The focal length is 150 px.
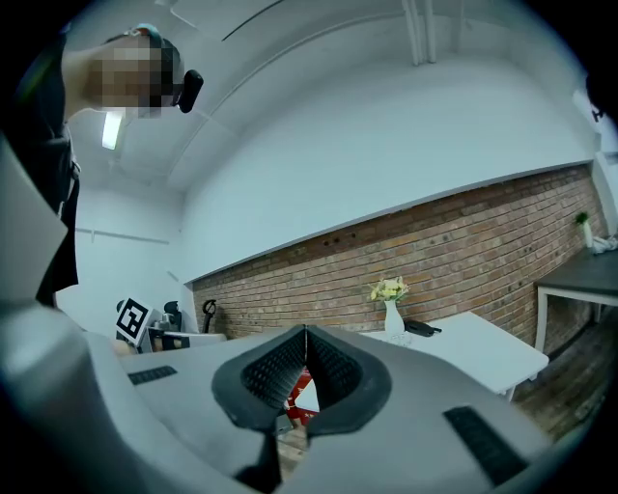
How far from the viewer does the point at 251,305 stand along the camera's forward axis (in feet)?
4.12

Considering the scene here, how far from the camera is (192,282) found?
1.81 metres

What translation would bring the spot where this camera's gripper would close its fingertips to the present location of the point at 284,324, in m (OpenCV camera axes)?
(-0.188, 0.535, 0.963)

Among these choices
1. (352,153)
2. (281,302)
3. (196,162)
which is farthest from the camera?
(196,162)

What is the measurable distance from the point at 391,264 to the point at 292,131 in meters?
1.34

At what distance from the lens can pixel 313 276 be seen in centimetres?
100.7

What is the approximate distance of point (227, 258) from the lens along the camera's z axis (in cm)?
126.0

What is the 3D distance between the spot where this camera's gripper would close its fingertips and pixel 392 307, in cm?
75.2

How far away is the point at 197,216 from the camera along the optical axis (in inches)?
67.36

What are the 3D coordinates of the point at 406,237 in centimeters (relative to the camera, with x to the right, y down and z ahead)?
(56.6, -7.3, 75.9)

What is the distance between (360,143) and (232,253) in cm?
133.5

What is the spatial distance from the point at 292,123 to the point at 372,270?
142.3 cm

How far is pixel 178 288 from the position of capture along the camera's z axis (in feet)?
5.73

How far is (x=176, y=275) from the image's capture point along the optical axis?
1.78 m

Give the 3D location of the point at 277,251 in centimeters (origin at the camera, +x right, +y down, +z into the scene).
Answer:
(-25.8, 0.9, 117.5)

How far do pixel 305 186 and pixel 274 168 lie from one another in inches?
15.61

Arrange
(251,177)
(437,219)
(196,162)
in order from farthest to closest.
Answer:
(196,162)
(251,177)
(437,219)

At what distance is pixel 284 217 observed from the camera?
1.00m

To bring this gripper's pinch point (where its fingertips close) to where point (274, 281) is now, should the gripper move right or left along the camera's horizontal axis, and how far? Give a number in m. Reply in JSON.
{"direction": "left", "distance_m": 0.273}

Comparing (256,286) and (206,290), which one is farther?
(206,290)

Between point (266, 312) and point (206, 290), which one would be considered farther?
point (206, 290)

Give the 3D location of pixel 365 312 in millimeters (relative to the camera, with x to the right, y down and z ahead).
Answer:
(343, 377, 817)

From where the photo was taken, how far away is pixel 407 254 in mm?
749

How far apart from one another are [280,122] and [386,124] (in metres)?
1.02

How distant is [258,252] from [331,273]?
0.57 metres

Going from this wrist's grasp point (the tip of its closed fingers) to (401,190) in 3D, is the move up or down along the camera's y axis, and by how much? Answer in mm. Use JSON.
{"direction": "up", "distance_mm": 374}

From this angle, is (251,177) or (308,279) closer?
(308,279)
